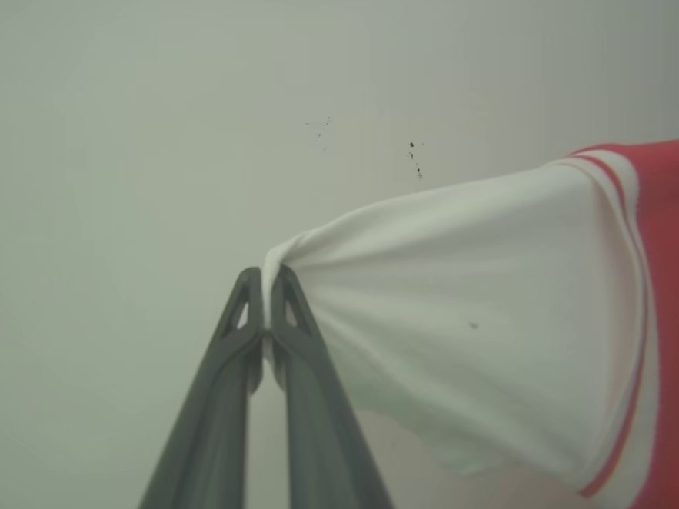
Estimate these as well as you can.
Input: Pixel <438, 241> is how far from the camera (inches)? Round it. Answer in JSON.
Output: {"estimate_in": 5}
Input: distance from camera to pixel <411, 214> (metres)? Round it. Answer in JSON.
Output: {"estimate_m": 0.14}
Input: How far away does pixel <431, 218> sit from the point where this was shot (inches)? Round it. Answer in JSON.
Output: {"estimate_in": 5}
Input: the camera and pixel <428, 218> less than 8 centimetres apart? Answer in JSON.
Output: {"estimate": false}
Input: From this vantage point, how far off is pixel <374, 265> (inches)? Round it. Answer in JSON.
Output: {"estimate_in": 5}
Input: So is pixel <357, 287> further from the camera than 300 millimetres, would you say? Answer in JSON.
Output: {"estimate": false}
